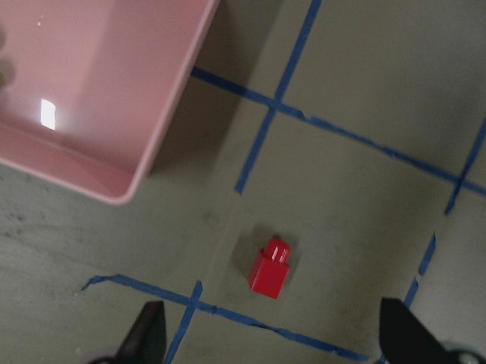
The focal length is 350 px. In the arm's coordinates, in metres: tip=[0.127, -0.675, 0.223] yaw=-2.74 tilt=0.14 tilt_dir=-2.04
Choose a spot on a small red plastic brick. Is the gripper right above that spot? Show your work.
Small red plastic brick: pixel (270, 269)
Where the gripper would land: (234, 230)
Gap right in the picture ≈ 0.035 m
Gap up in the picture ≈ -0.038 m
Picture right, in the arm's axes = (cos(yaw), sin(yaw)) = (cos(-2.74), sin(-2.74)) = (-0.920, -0.391)
Picture up, in the arm's axes = (-sin(yaw), cos(yaw)) = (0.391, -0.920)
Move = gap right · picture right + gap up · picture up = 0.035 · (-0.920, -0.391) + (-0.038) · (0.391, -0.920) = (-0.047, 0.021) m
Target = tip + move = (0.127, -0.675) + (-0.047, 0.021) = (0.080, -0.654) m
Distance to move = √((-0.047)² + 0.021²) = 0.051 m
Lined up (within 0.02 m)? 0.051 ≥ 0.02, so no
